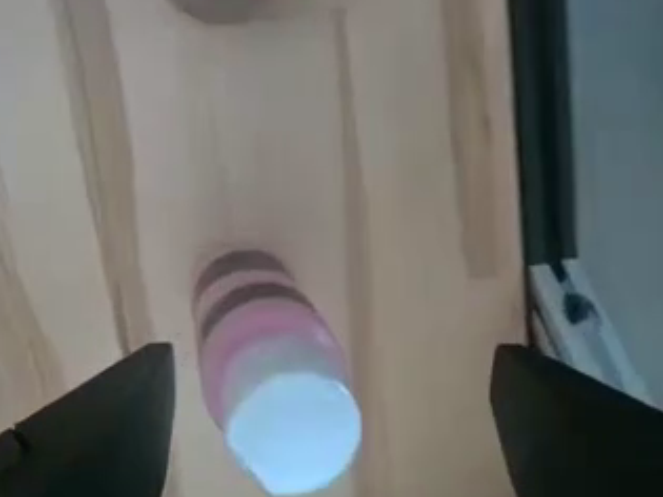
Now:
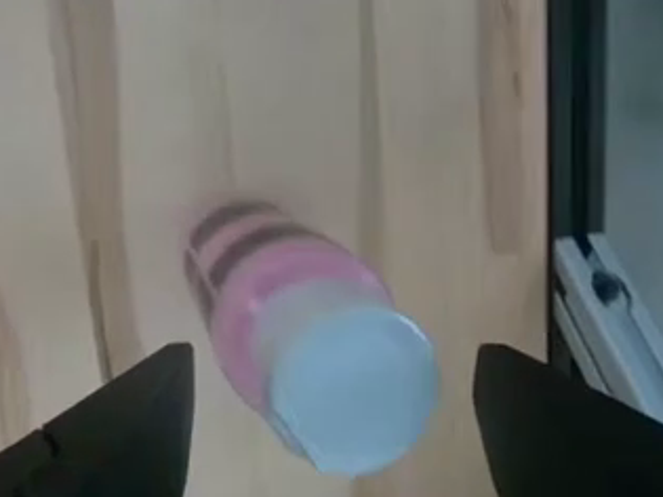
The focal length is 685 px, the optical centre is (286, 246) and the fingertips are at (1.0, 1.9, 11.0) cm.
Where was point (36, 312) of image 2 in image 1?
[72, 341]
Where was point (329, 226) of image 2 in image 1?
[315, 266]
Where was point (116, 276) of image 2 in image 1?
[136, 309]
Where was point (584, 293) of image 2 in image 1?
[555, 315]
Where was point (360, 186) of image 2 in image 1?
[344, 227]
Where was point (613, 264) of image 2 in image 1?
[584, 287]
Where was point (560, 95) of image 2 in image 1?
[528, 135]
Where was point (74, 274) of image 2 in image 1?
[101, 308]
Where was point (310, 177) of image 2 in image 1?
[298, 223]
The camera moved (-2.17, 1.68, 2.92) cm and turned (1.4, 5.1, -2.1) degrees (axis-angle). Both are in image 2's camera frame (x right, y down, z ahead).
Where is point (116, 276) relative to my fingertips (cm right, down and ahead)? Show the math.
In image 1: (136, 309)
Lens distortion: small
Without the rotation = (136, 309) rotated by (-1.4, -5.1, 2.1) degrees = (68, 321)
Disparity in x = 68 - 116 = -48 px
Pixels from centre = 68 - 286 = -218 px
Depth = (focal length * move right - pixels from centre * move ahead) / disparity = (685 * (-2.17) - (-218) * 2.92) / (-48) = (-1486.45 - (-636.56)) / (-48) = -849.89 / (-48) = 17.7 cm
Right of the camera = (x - centre x) * depth / focal length = (116 - 286) * 17.7 / 685 = -4.4 cm
Down from the camera = (y - centre y) * depth / focal length = (276 - 246) * 17.7 / 685 = 0.8 cm
From the fingertips = (right, down, depth) - fingertips = (-4.4, 0.8, 17.7) - (1.0, 1.9, 11.0) = (-5.4, -1.1, 6.7) cm
Is that point where the fingertips would close? no
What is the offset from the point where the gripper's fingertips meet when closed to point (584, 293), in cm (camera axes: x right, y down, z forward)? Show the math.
In image 1: (555, 315)
Lens distortion: small
Without the rotation = (555, 315) rotated by (-1.4, -5.1, 2.1) degrees = (485, 338)
Disparity in x = 485 - 584 = -99 px
Pixels from centre = 485 - 286 = 199 px
Depth = (focal length * move right - pixels from centre * move ahead) / disparity = (685 * (-2.17) - 199 * 2.92) / (-99) = (-1486.45 - 581.08) / (-99) = -2067.53 / (-99) = 20.9 cm
Right of the camera = (x - centre x) * depth / focal length = (584 - 286) * 20.9 / 685 = 9.1 cm
Down from the camera = (y - centre y) * depth / focal length = (293 - 246) * 20.9 / 685 = 1.4 cm
From the fingertips = (right, down, depth) - fingertips = (9.1, 1.4, 20.9) - (1.0, 1.9, 11.0) = (8.1, -0.5, 9.9) cm
Is that point where the fingertips would close? no
